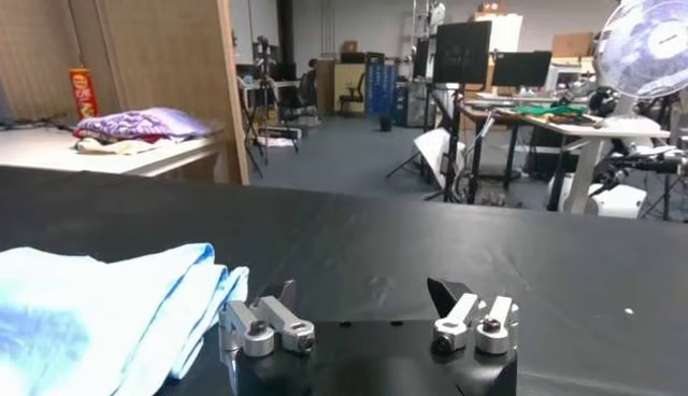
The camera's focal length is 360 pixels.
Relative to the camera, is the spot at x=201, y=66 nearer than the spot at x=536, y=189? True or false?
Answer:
True
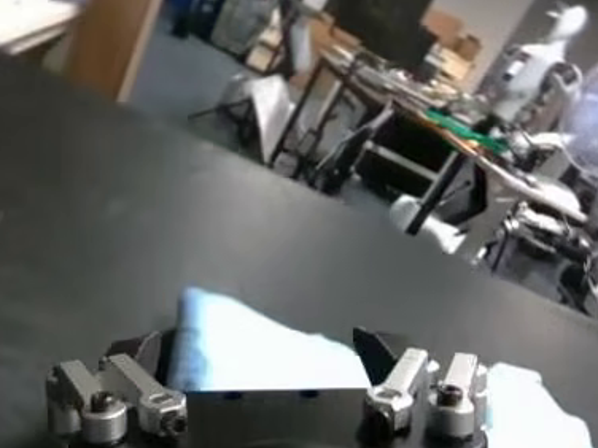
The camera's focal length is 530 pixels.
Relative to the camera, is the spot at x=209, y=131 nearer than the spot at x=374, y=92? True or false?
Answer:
False
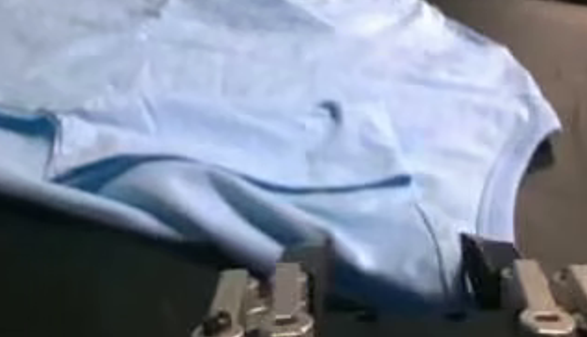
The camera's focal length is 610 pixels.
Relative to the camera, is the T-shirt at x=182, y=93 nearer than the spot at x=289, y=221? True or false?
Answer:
False
